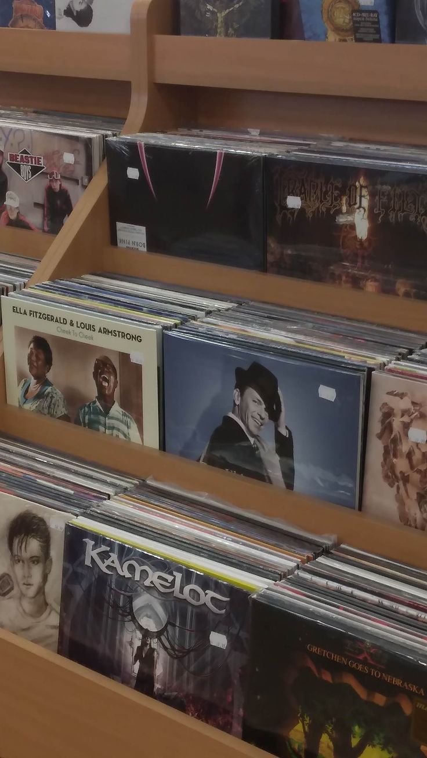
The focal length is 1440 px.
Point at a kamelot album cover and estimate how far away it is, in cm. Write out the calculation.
Position in the image: (156, 622)
Endpoints: (65, 546), (242, 693)
Apparent span = sqrt((242 - 65)**2 + (693 - 546)**2) = 230 px
True span ~ 33.0 cm
Distance = focal length * true span / apparent span = 1440 * 33.0 / 230 = 206.6 cm
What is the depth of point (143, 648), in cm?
208.6
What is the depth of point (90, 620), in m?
2.139
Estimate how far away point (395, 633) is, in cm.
187.2
